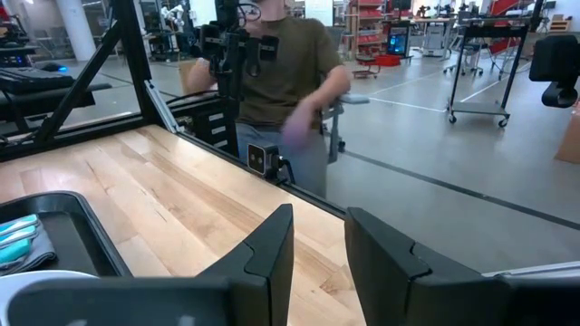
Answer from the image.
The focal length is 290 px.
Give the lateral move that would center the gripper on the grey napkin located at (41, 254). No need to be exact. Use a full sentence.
The side-to-side move that centers the gripper on the grey napkin located at (41, 254) is 27 centimetres to the left.

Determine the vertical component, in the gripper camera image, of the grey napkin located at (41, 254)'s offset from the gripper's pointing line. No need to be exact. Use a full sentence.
On the wrist cam picture, the grey napkin located at (41, 254) is away from where the fingers aim, vertically, by 14 centimetres down.

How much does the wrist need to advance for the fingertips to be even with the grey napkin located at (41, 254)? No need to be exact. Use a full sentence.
The axial distance from the jaws to the grey napkin located at (41, 254) is 16 centimetres.

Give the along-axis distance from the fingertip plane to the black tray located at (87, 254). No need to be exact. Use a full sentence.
Counting only the direction the gripper points, the black tray located at (87, 254) is ahead of the jaw tips by 17 centimetres.

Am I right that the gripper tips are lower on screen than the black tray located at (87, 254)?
No.

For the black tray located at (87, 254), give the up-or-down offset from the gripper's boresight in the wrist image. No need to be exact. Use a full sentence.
The gripper's vertical error to the black tray located at (87, 254), expressed in its own frame, is 14 centimetres down.

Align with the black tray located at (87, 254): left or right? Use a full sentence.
Relative to the end effector, the black tray located at (87, 254) falls on the left.

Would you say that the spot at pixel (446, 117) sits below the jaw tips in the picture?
No.

